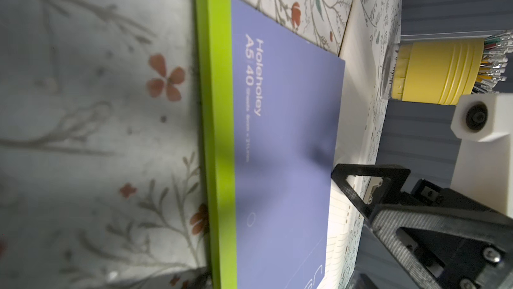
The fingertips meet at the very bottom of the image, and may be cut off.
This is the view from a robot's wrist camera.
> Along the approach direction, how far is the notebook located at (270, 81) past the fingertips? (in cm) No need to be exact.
4 centimetres
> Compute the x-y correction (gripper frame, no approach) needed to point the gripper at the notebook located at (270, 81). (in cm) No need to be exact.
1 centimetre to the left, then 7 centimetres up
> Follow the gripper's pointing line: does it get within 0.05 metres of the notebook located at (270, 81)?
no
